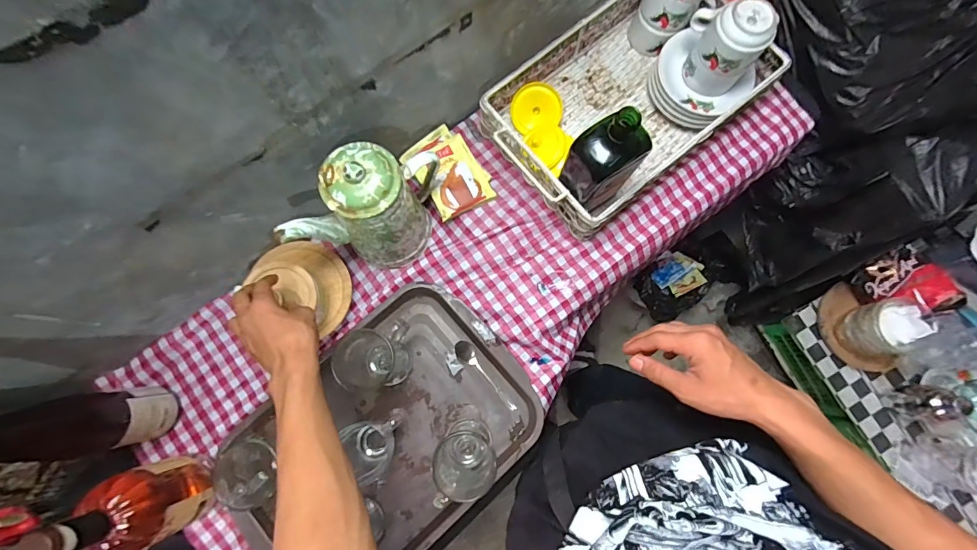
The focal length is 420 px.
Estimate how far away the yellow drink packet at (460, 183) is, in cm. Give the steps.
Opposite edges: (440, 142), (472, 209)
Actual span across the line of sight: about 11.5 cm
Apparent span = sqrt((472 - 440)^2 + (209 - 142)^2) = 74 px
Distance = focal length * actual span / apparent span = 420 * 11.5 / 74 = 65.3 cm
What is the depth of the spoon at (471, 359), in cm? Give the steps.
Opposite edges: (461, 340), (511, 411)
Actual span across the line of sight: about 13.0 cm
Apparent span = sqrt((511 - 461)^2 + (411 - 340)^2) = 87 px
Distance = focal length * actual span / apparent span = 420 * 13.0 / 87 = 62.8 cm
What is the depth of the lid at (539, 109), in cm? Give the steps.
Opposite edges: (527, 83), (527, 135)
Actual span across the line of sight: about 8.3 cm
Apparent span = 135 - 83 = 52 px
Distance = focal length * actual span / apparent span = 420 * 8.3 / 52 = 67.0 cm
